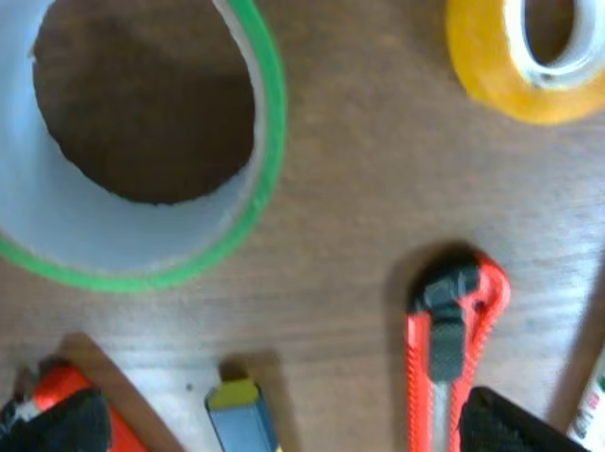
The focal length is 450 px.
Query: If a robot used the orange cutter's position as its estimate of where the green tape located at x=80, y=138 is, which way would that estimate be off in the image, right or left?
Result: Right
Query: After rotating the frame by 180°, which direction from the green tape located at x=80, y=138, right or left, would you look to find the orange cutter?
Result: Left
